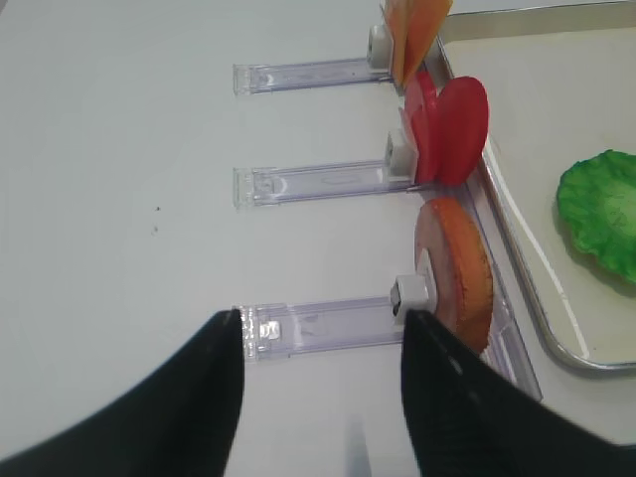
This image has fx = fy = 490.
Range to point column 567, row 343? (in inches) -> Roughly 12.4 in.
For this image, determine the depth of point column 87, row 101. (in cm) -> Roughly 46.9 cm.
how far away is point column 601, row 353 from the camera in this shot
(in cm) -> Roughly 31.0 cm.
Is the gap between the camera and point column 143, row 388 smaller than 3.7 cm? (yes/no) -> No.
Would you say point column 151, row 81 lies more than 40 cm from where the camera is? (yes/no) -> Yes.
